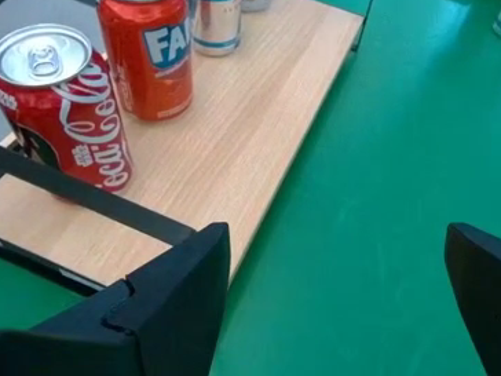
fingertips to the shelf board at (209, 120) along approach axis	0.304 meters.
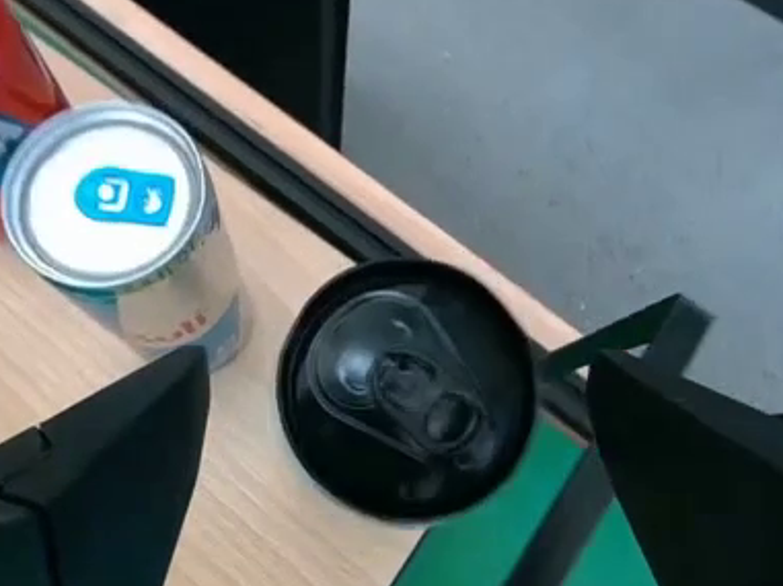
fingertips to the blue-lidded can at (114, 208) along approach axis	0.069 meters.
